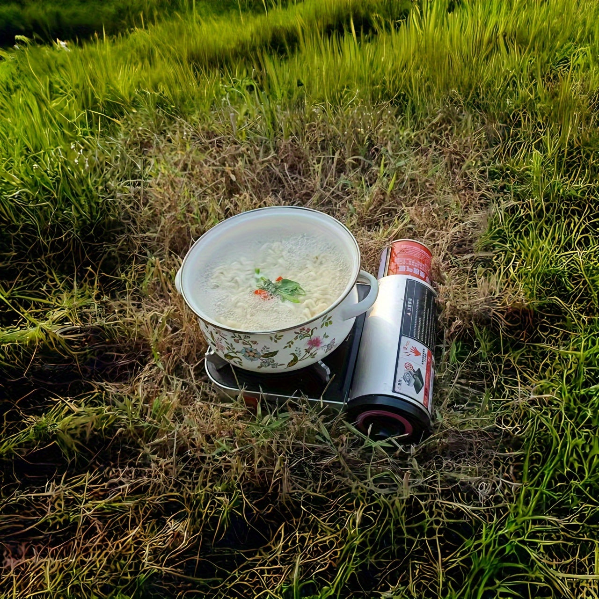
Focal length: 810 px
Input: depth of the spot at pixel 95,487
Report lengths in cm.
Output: 99.0 centimetres.
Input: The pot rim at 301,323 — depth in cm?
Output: 94.2 centimetres.
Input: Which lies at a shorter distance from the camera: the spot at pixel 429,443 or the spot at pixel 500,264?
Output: The spot at pixel 429,443.
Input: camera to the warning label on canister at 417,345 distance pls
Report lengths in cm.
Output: 103.8 centimetres.
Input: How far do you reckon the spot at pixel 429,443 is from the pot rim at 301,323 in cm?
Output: 22.6 centimetres.
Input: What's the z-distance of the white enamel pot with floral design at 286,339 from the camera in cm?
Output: 94.4 centimetres.
